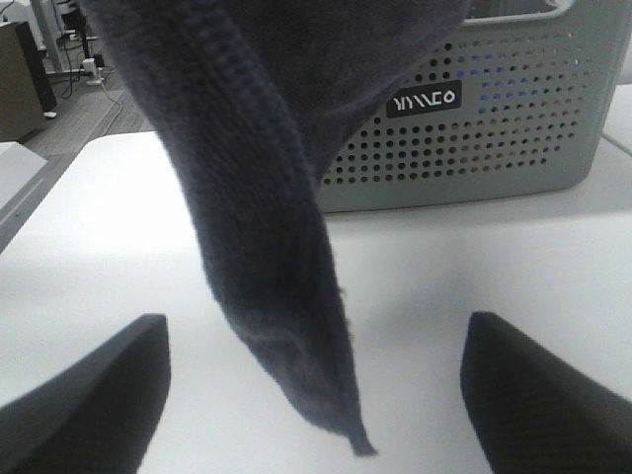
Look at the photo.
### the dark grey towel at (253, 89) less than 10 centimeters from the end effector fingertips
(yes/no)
yes

